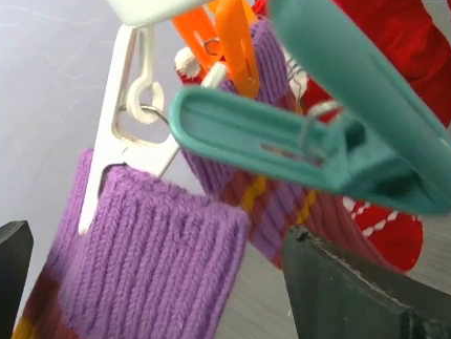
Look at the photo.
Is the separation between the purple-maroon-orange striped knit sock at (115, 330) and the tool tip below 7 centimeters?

Yes.

